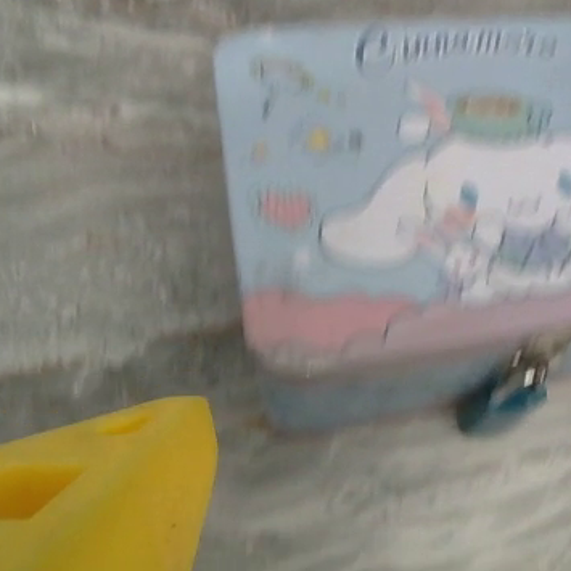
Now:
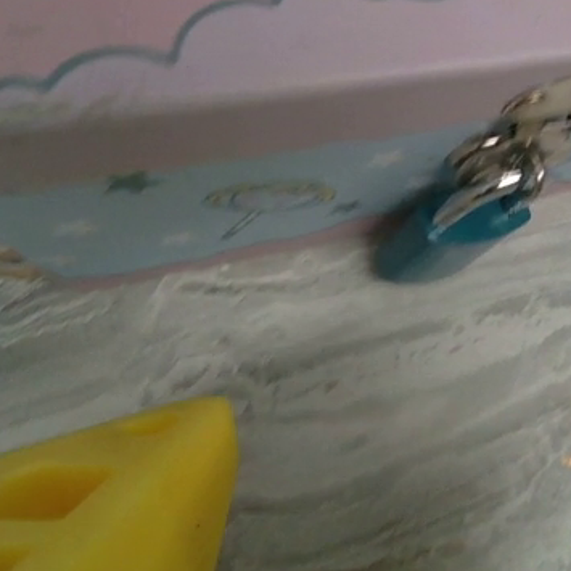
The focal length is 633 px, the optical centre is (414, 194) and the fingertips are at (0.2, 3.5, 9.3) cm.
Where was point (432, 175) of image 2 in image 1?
[485, 375]
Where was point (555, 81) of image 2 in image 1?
[540, 332]
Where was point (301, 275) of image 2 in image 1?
[414, 430]
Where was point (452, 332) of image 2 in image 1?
[504, 469]
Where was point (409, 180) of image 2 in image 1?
[474, 376]
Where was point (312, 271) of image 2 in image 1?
[420, 427]
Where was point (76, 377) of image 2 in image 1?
[294, 489]
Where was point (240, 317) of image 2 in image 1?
[379, 456]
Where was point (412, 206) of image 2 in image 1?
[476, 392]
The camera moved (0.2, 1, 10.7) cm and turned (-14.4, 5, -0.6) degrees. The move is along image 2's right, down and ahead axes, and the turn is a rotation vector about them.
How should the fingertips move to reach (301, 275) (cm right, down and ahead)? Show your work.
In image 1: (414, 430)
Lens distortion: small
With the camera's turn undone = (414, 430) rotated by (14.4, -5, 0.6) degrees = (358, 261)
Shift in x = 358 - 301 = 57 px
Pixels from centre = 358 - 414 = -56 px
Depth = (focal length × move right - pixels from centre × move ahead) / shift = (633 × 0.2 - (-56) × 10.7) / 57 = (126.6 - (-599.2)) / 57 = 725.8 / 57 = 12.7 cm
Right of the camera = (x - centre x) × depth / focal length = (301 - 414) × 12.7 / 633 = -2.3 cm
Down from the camera = (y - centre y) × depth / focal length = (275 - 194) × 12.7 / 633 = 1.6 cm
Offset = (right, down, depth) - fingertips = (-2.3, 1.6, 12.7) - (0.2, 3.5, 9.3) = (-2.5, -1.9, 3.4) cm
Is that point where the fingertips would close? no
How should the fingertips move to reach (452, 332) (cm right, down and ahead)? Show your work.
In image 1: (504, 469)
Lens distortion: small, but the parallax is too slight for a reliable depth
Depth by eye ≈ 13.9 cm
Right of the camera = (x - centre x) × depth / focal length = (452 - 414) × 13.9 / 633 = 0.8 cm
Down from the camera = (y - centre y) × depth / focal length = (332 - 194) × 13.9 / 633 = 3.0 cm
Offset = (right, down, depth) - fingertips = (0.8, 3.0, 13.9) - (0.2, 3.5, 9.3) = (0.6, -0.5, 4.6) cm
Is that point where the fingertips would close? no
